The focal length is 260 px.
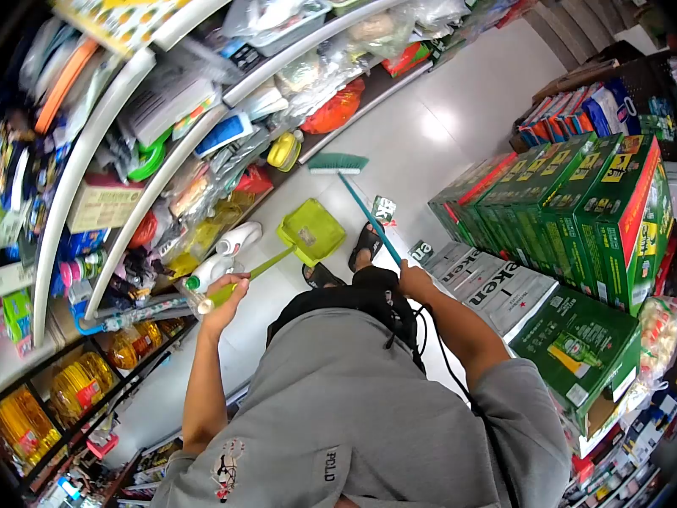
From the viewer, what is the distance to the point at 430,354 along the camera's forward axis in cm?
47.8

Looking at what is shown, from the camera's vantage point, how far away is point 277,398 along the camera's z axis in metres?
0.240

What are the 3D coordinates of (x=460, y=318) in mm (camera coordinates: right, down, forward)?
(213, 113, 415)

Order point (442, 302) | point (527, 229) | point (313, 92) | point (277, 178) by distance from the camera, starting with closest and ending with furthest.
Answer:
point (442, 302) < point (527, 229) < point (313, 92) < point (277, 178)

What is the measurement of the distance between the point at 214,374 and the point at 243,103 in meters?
0.651

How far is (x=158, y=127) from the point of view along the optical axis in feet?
1.329

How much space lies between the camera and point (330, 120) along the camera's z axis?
37.84 inches

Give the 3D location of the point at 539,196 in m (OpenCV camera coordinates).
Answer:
(0.482, -0.138, 0.483)

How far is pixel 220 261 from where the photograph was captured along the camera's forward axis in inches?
46.19

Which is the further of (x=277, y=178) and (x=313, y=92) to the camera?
(x=277, y=178)

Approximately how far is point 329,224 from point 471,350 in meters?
0.988

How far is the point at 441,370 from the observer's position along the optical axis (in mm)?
390

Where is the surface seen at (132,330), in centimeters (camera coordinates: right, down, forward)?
(-75.5, 28.3, 70.7)

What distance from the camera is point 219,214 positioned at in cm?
99.9

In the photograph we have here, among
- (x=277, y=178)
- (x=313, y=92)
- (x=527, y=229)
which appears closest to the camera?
(x=527, y=229)

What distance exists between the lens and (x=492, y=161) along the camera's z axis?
1.017m

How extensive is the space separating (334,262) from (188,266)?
2.408ft

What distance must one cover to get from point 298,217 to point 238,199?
1.022ft

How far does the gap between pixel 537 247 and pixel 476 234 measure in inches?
15.47

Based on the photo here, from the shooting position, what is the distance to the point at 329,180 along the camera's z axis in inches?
48.99

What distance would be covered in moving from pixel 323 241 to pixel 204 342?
0.917 metres

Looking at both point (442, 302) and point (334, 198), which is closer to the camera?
point (442, 302)

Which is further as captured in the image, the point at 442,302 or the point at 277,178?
the point at 277,178
